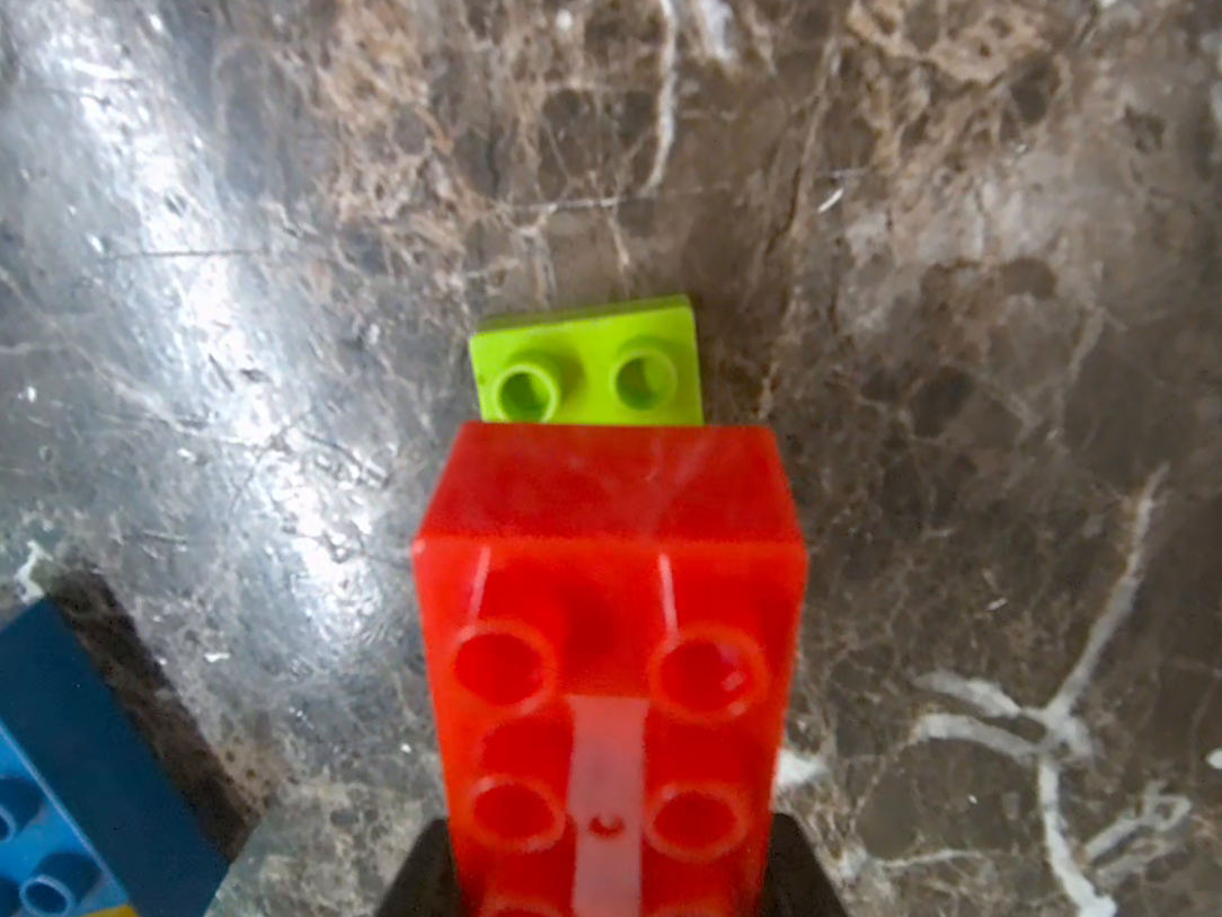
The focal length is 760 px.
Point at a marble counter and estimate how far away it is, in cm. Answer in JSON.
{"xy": [1171, 221], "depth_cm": 10.7}
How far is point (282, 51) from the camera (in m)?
0.104
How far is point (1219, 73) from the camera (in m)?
0.101
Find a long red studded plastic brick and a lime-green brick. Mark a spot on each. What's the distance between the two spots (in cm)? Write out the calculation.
Long red studded plastic brick: at (610, 561), depth ~ 6.2 cm
Lime-green brick: at (593, 366), depth ~ 10.7 cm
Difference across the image ~ 1.8 cm
Depth difference = 10.7 - 6.2 = 4.5 cm
Straight-line distance = sqrt(difference across the image**2 + depth difference**2) = sqrt(1.8**2 + 4.5**2) = 4.8 cm
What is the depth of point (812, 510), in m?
0.124
